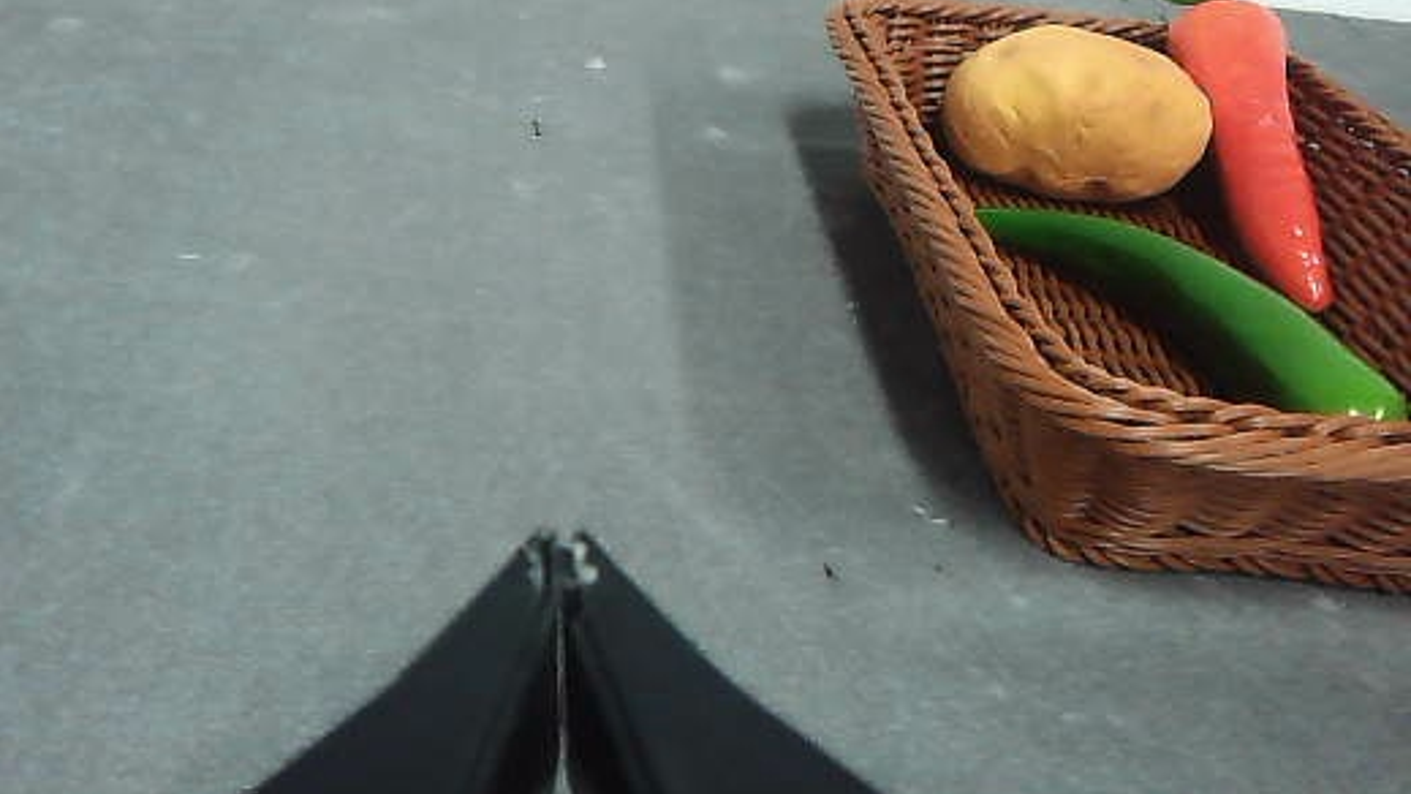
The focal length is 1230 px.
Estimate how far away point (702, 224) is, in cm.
44.7
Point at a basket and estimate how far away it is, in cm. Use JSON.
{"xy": [1124, 466], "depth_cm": 27.6}
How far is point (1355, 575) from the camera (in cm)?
31.5
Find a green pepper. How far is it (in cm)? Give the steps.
Location: (1251, 338)
Opposite edges: (1173, 341), (1225, 264)
Apparent size = √((1225 − 1173)² + (341 − 264)²) = 93 px
True size ≈ 2.7 cm
Distance = focal length × true size / apparent size = 1230 × 2.7 / 93 = 35.7 cm
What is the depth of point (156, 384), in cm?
33.4
